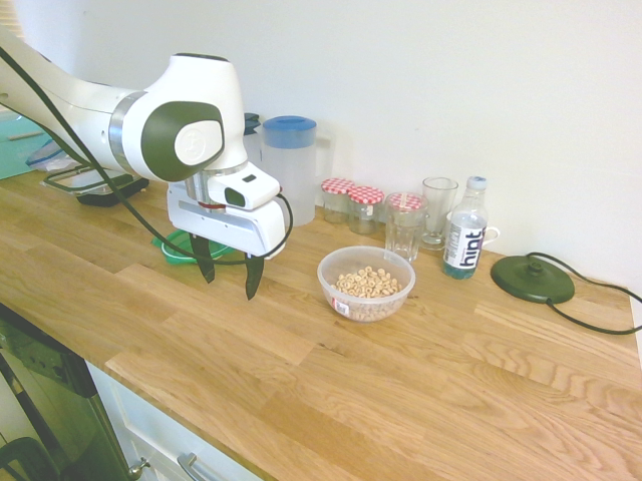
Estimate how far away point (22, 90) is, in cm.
37.2
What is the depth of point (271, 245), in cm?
53.6
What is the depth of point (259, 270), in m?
0.606
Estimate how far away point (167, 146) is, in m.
0.401
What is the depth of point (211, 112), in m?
0.437
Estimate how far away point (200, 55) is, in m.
0.451
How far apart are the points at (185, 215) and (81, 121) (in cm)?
20.5
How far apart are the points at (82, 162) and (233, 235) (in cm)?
20.4
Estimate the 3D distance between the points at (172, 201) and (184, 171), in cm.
19.3
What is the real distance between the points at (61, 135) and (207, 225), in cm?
21.4
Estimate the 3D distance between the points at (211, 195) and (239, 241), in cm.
8.0
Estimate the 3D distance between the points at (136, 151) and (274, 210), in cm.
18.8
